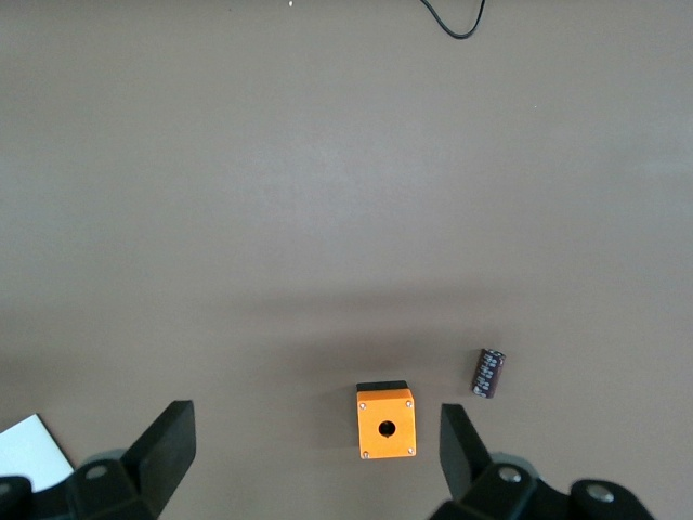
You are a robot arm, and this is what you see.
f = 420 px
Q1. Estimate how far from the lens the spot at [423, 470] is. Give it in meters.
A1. Its depth is about 0.604 m.

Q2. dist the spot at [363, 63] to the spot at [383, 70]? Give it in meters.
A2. 0.029 m or so.

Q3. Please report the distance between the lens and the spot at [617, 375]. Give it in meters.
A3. That's 0.594 m.

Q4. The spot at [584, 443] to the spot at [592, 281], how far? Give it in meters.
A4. Estimated: 0.238 m.

